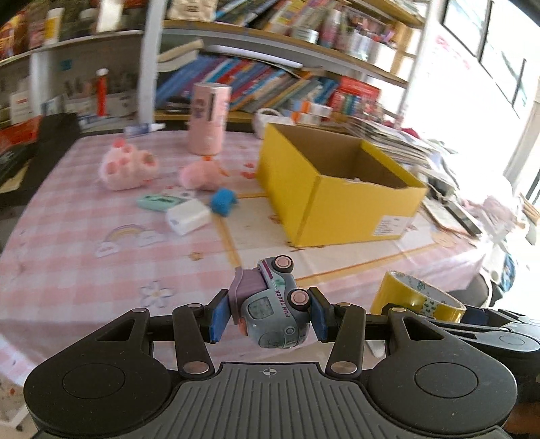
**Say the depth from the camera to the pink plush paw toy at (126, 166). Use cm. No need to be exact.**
It's 35 centimeters away.

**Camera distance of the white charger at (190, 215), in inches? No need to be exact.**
13 inches, roughly.

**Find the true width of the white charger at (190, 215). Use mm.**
I'd say 61 millimeters.

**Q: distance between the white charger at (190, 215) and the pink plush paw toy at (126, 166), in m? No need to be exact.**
My estimate is 0.15 meters.

